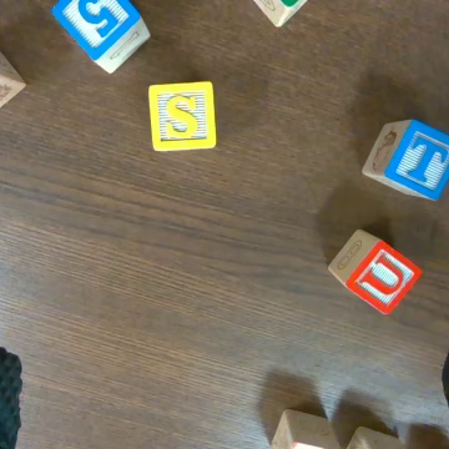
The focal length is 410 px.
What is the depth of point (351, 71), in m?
0.218
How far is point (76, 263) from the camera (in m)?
0.234
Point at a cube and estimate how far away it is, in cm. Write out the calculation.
Pixel: (414, 155)
Endpoints: (398, 190), (428, 127)
Size in pixels = √((428 - 398)² + (190 - 127)²) = 70 px
True size ≈ 3.3 cm
Distance from the camera = focal length · true size / size in pixels = 410 · 3.3 / 70 = 19.3 cm
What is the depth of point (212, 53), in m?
0.215
